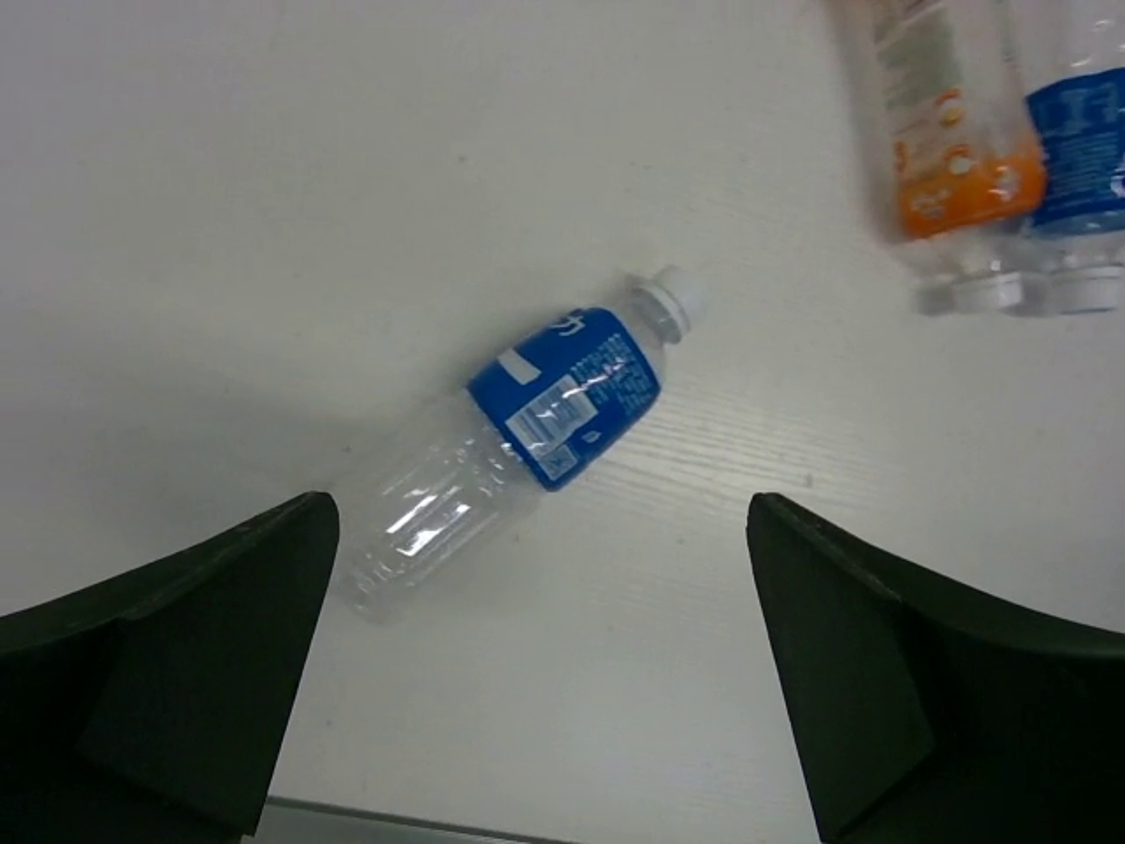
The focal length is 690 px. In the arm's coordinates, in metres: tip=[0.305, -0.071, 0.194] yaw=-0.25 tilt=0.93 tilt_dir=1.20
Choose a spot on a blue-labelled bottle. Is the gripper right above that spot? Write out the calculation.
Blue-labelled bottle: at (537, 382)
Where the gripper would land: (494, 480)
Gap right in the picture: about 0.013 m
Gap up in the picture: about 0.042 m
Picture right, in the arm's axes = (cos(yaw), sin(yaw)) = (cos(-0.25), sin(-0.25)) = (0.969, -0.247)
Picture up, in the arm's axes = (-sin(yaw), cos(yaw)) = (0.247, 0.969)
Move = gap right * picture right + gap up * picture up = 0.013 * (0.969, -0.247) + 0.042 * (0.247, 0.969) = (0.023, 0.037) m
New position = tip + move = (0.305, -0.071) + (0.023, 0.037) = (0.328, -0.034) m
Distance to move = sqrt(0.023^2 + 0.037^2) = 0.044 m
Lined up (within 0.02 m)? 0.044 >= 0.02, so no
